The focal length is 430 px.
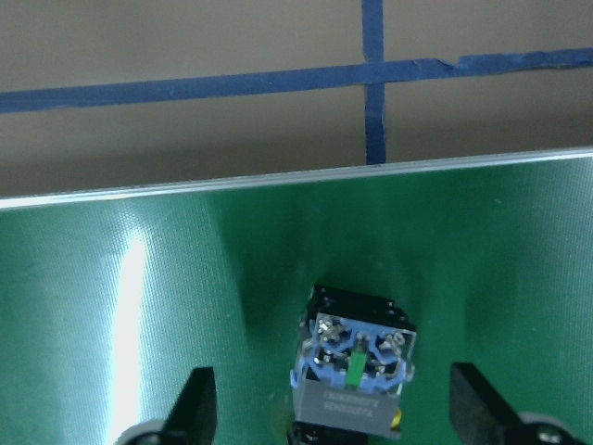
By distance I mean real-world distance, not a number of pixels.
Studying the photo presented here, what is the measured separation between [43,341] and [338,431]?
0.12 metres

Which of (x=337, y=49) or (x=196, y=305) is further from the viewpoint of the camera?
(x=337, y=49)

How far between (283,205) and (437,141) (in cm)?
10.4

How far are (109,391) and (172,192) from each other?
0.08 meters

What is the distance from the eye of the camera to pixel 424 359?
0.17 metres

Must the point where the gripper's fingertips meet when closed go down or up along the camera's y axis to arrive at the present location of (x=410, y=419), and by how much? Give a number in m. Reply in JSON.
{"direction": "down", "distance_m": 0.020}

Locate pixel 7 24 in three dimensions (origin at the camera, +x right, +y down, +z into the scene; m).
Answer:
(-0.139, -0.096, 0.205)

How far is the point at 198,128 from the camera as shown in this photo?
8.49 inches

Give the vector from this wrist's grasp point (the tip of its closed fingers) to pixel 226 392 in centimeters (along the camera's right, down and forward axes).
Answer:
(-4.0, 0.8, 0.8)

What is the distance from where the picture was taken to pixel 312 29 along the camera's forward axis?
0.676 ft

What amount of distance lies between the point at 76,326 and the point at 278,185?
9.4 centimetres

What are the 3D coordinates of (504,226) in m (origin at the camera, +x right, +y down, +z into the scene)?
(0.076, 0.001, 0.157)

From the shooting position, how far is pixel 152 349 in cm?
16.6

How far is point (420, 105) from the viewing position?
0.700 ft

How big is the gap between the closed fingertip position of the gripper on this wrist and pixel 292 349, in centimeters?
1.8

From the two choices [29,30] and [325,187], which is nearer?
[325,187]

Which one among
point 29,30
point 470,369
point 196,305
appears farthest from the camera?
point 29,30

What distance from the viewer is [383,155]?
218 mm

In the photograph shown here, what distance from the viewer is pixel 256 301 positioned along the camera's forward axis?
16.2 cm

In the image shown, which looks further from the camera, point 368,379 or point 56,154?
point 56,154

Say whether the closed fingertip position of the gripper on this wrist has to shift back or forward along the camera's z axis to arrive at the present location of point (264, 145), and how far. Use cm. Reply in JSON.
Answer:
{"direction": "forward", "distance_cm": 5.7}

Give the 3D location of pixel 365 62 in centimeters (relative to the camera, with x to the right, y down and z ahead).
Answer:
(3.3, -7.9, 20.9)

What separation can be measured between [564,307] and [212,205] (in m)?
0.14

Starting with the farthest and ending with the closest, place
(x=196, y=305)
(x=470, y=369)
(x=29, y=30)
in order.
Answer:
1. (x=29, y=30)
2. (x=196, y=305)
3. (x=470, y=369)

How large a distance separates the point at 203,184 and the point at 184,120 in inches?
2.93

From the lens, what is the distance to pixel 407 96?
21.2 cm

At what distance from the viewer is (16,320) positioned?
0.533ft
